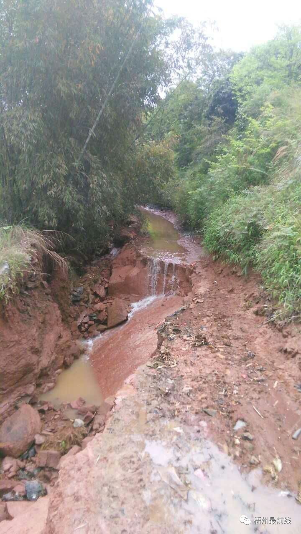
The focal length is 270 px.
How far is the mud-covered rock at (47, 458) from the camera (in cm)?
343.2
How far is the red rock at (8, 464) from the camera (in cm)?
354.5
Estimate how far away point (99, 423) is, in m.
3.58
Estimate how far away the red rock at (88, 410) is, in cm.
437.5
